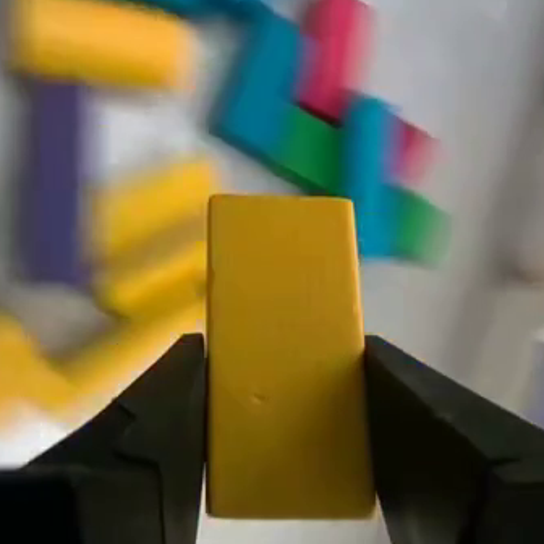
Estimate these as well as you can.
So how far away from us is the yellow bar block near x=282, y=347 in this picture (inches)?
4in
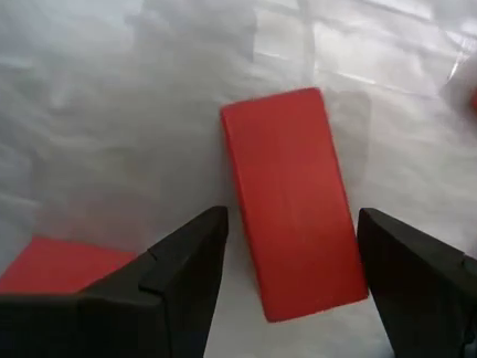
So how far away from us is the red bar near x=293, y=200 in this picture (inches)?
4in
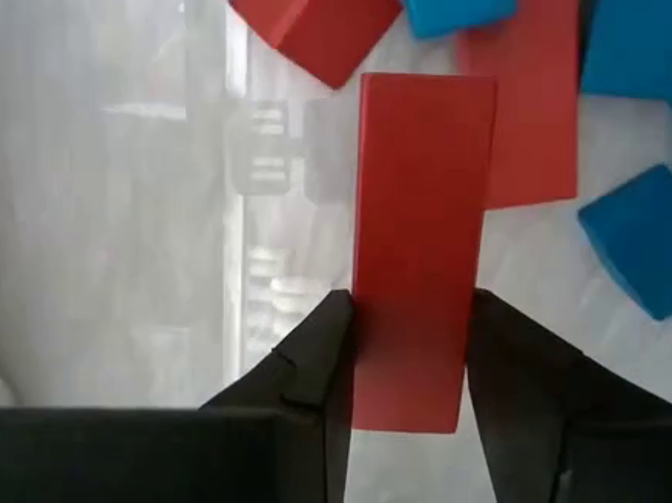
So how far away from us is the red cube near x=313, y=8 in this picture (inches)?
5in
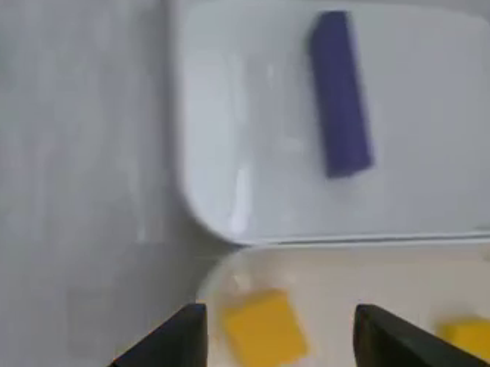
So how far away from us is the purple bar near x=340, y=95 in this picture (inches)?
9in
